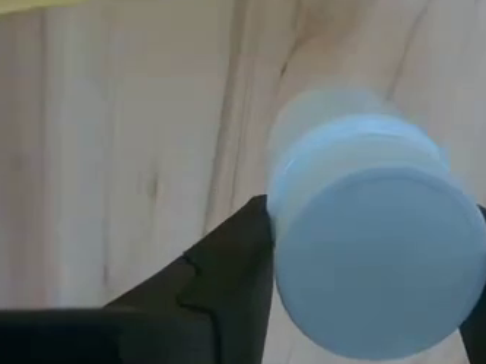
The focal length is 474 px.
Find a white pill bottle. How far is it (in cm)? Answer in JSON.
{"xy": [380, 250], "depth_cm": 7.8}
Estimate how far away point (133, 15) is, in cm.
19.5
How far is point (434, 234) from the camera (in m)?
0.077
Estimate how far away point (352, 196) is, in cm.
7.6
